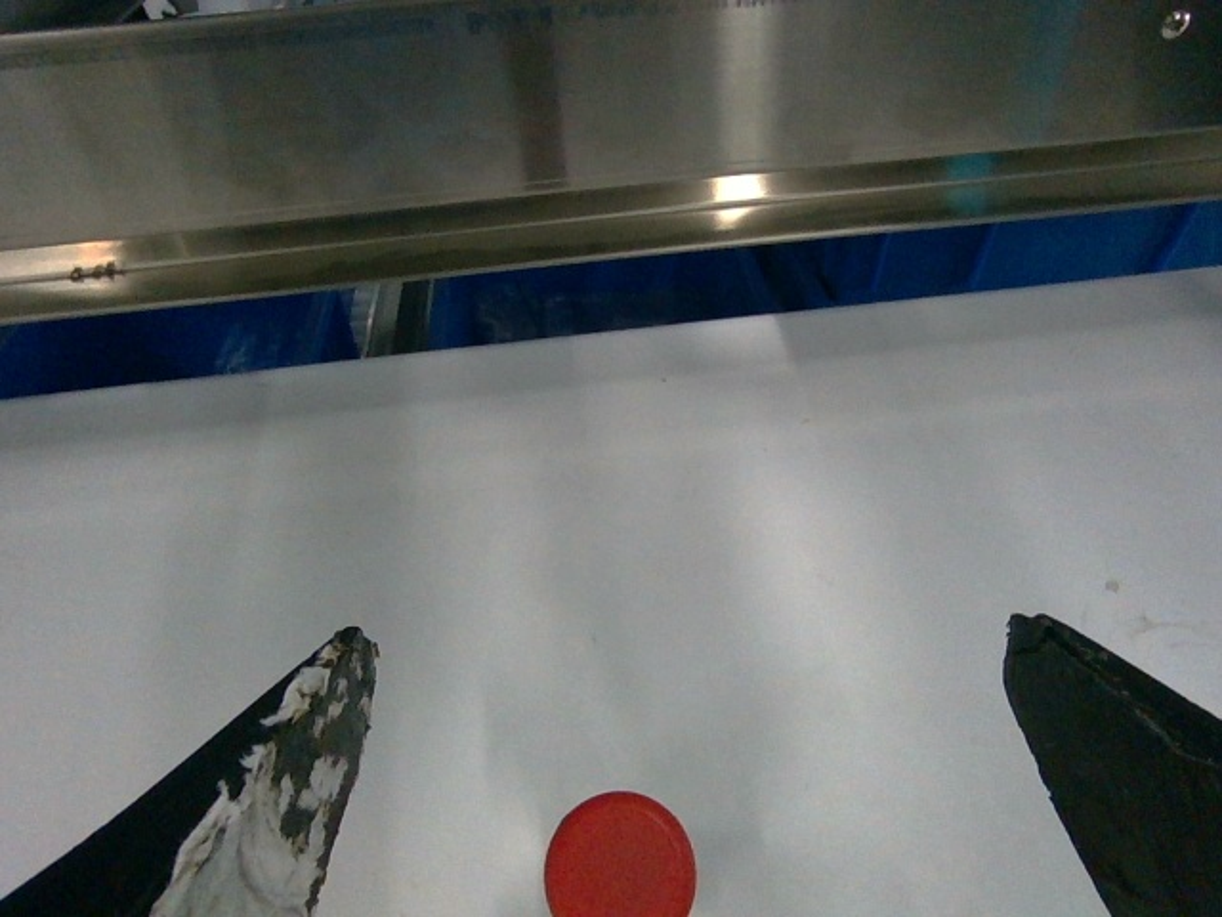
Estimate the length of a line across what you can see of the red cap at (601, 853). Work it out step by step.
Physical size ~ 3.6 cm
Edge pixels: (547, 853), (694, 853)
Apparent size = 694 - 547 = 147 px
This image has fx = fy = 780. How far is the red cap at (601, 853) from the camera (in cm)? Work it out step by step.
Distance from the camera = focal length * physical size / apparent size = 780 * 3.6 / 147 = 19.1 cm
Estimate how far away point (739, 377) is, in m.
0.378
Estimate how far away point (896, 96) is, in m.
0.274
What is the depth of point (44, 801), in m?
0.274
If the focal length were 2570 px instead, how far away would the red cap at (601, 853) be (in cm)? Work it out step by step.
Distance from the camera = focal length * physical size / apparent size = 2570 * 3.6 / 147 = 62.9 cm
